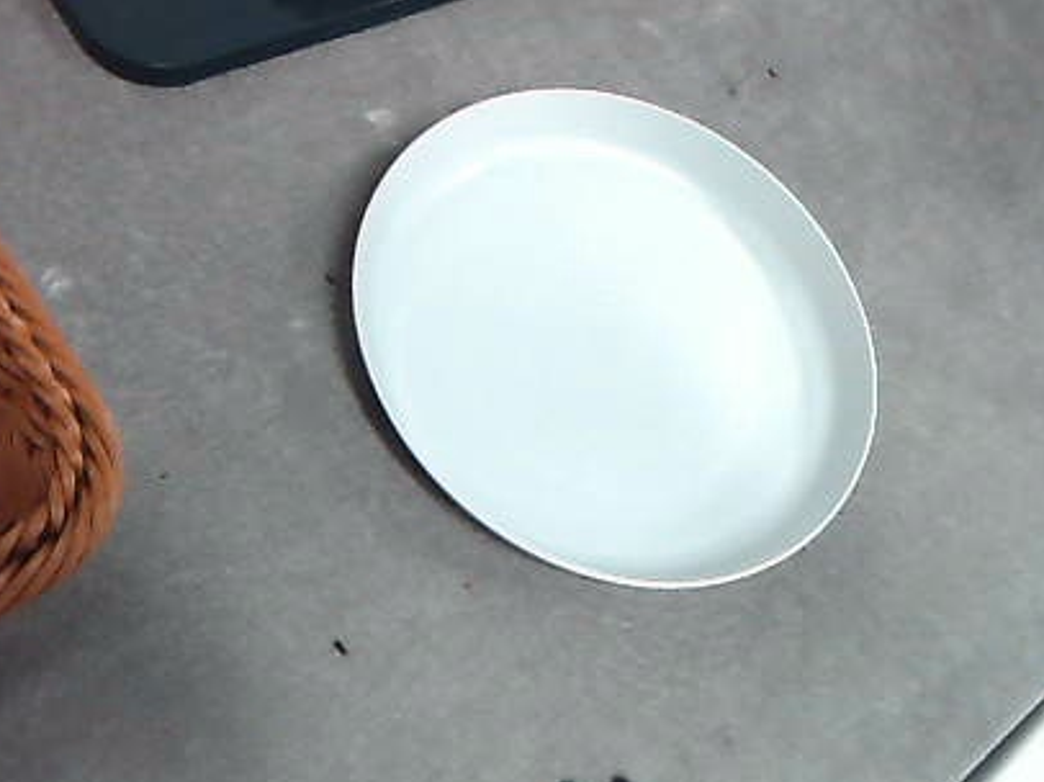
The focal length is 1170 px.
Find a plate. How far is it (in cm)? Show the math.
Position in the image: (615, 330)
Edges: (415, 140), (813, 538)
Span in pixels = sqrt((813 - 415)^2 + (538 - 140)^2) = 563 px
Real span ≈ 18.8 cm
Distance from the camera = focal length * real span / span in pixels = 1170 * 18.8 / 563 = 39.1 cm
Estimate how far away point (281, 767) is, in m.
0.321
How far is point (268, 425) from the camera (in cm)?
35.4
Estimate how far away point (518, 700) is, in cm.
35.1
